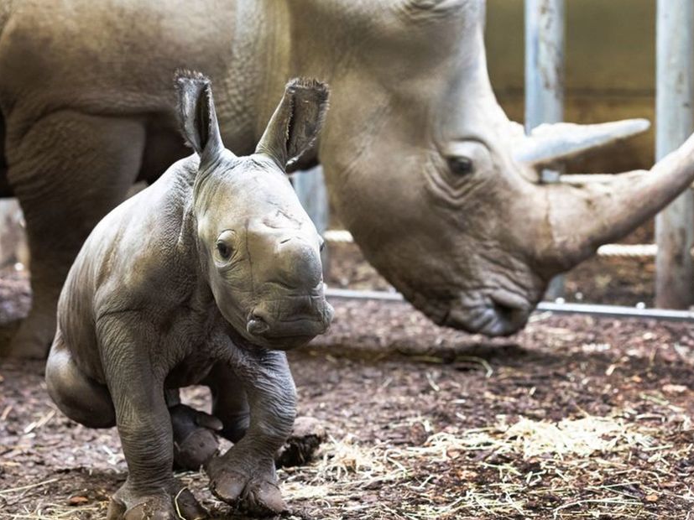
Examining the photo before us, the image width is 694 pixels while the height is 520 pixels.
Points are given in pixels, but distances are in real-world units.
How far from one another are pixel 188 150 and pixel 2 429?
2016 millimetres

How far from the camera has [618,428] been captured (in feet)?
29.3

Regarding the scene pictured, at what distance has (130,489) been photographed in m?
6.60

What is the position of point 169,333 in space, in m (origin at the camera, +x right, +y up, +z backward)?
(-0.46, -0.19, -6.44)

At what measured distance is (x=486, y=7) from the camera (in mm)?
20908

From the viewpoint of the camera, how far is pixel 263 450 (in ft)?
21.8

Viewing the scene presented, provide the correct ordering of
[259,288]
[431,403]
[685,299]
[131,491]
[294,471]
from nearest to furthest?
[259,288], [131,491], [294,471], [431,403], [685,299]

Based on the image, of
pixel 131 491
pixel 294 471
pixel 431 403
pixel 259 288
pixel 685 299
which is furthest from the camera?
pixel 685 299

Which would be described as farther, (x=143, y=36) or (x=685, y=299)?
(x=685, y=299)

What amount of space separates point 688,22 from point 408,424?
4.77m

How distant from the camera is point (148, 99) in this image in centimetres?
1040

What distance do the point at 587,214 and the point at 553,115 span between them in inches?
121

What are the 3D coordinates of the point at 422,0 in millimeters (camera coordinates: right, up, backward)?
(321, 1104, -10544)

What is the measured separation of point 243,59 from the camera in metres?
10.8

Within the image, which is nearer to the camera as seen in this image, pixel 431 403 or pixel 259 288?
pixel 259 288

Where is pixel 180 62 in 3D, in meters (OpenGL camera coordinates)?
(-0.70, 0.83, -10.43)

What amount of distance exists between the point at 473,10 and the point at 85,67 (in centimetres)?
179

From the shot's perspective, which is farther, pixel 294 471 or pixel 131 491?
pixel 294 471

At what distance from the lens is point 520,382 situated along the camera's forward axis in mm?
10471

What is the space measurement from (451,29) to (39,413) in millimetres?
2515

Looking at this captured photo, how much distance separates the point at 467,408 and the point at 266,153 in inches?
142

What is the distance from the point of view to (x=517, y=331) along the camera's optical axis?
11.4 meters

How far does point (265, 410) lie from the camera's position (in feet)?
21.6
